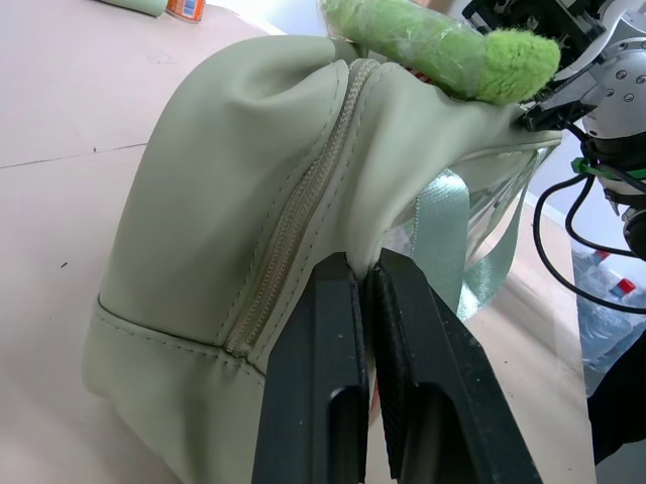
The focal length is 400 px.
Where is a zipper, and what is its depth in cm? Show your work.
Pixel: (301, 204)
Endpoints: (236, 354), (365, 59)
Size in the image = √((365 - 236)² + (354 - 59)²) = 322 px
Physical size ≈ 9.0 cm
Distance = focal length × physical size / size in the image = 400 × 9.0 / 322 = 11.2 cm
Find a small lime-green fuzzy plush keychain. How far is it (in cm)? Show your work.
Pixel: (501, 66)
Endpoints: (327, 21), (549, 79)
Size in the image = √((549 - 327)² + (79 - 21)²) = 229 px
Physical size ≈ 7.1 cm
Distance = focal length × physical size / size in the image = 400 × 7.1 / 229 = 12.4 cm
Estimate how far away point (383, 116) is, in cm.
10.2
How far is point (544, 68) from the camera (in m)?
0.117
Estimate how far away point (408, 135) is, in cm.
10.3
